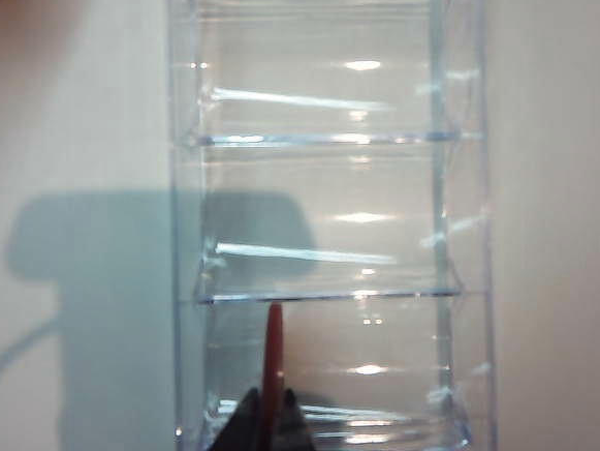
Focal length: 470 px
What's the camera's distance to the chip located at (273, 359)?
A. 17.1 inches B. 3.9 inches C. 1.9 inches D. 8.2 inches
B. 3.9 inches
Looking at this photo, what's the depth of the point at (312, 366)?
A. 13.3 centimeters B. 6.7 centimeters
A. 13.3 centimeters
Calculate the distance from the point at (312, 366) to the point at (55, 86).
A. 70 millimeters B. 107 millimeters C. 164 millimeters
B. 107 millimeters
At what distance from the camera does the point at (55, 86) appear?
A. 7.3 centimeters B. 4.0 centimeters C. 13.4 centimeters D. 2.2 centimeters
C. 13.4 centimeters
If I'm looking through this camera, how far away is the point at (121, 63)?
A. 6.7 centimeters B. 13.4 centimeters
B. 13.4 centimeters
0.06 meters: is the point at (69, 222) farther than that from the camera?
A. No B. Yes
B. Yes
